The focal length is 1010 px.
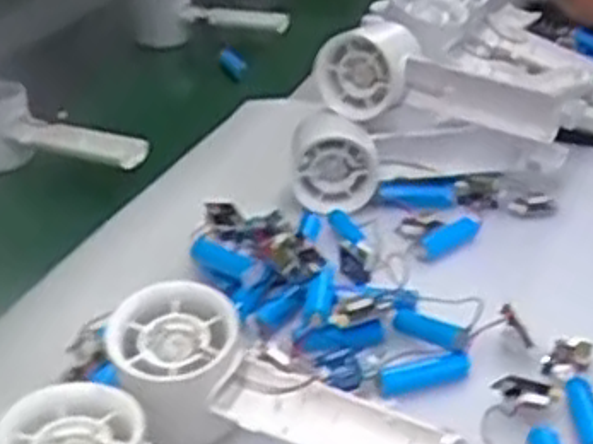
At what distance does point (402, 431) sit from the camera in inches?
17.17

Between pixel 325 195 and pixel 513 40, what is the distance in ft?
0.79

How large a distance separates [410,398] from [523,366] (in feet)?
0.24

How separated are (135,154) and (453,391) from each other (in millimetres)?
336

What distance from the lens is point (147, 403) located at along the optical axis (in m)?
0.46

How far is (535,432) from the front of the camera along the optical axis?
464 millimetres

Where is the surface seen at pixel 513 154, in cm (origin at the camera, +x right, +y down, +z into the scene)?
(14.5, -4.5, 67.6)

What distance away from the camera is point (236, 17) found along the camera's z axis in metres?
1.00

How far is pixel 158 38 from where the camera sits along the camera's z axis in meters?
1.03

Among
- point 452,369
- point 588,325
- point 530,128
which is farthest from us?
point 588,325

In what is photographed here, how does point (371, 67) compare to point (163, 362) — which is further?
point (371, 67)

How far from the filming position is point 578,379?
0.49 meters

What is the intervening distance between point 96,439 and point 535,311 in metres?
0.41

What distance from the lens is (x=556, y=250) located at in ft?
2.41

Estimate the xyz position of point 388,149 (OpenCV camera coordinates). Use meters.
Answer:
(0.063, -0.050, 0.698)

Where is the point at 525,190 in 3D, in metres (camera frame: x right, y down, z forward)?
(0.159, -0.022, 0.701)

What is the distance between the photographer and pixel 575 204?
2.461 ft

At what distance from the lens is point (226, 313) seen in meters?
0.45

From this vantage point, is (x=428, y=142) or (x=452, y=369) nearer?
(x=452, y=369)

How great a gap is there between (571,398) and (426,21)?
13.16 inches

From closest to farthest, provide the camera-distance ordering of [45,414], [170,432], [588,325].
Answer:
[45,414] < [170,432] < [588,325]

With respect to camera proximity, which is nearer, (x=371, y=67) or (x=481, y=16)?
(x=371, y=67)

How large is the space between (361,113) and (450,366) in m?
0.24
